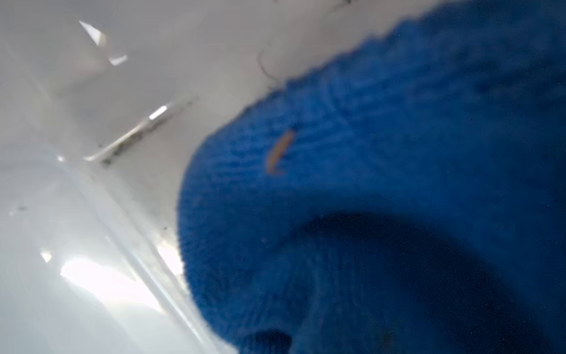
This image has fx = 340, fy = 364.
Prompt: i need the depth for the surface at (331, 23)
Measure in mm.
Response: Roughly 72 mm

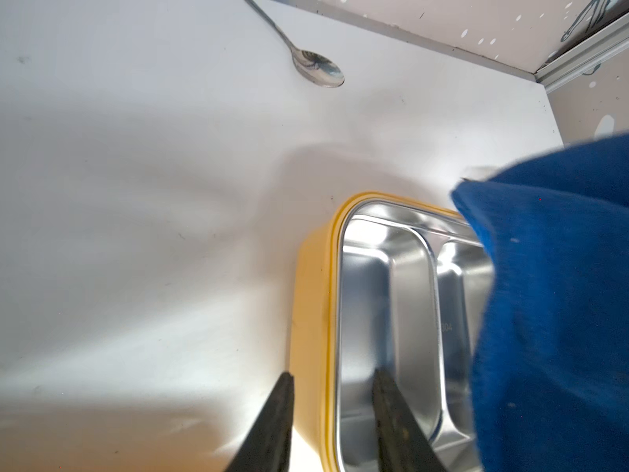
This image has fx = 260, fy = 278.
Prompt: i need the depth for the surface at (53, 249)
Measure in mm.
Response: Roughly 138 mm

